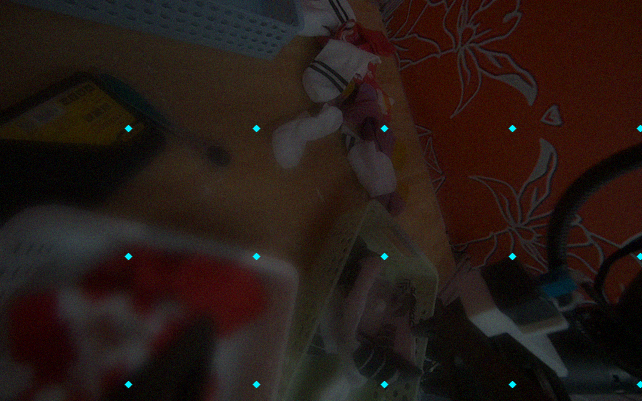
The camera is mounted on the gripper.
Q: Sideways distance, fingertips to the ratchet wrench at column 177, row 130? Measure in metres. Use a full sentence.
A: In the left-right direction, the ratchet wrench at column 177, row 130 is displaced from the claw by 0.173 metres to the left.
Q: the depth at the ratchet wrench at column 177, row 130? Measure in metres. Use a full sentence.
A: Relative to the camera, the ratchet wrench at column 177, row 130 sits at a depth of 0.264 metres.
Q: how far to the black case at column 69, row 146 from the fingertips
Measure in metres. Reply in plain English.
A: Straight-line range from the fingertips to the black case at column 69, row 146: 0.261 metres.
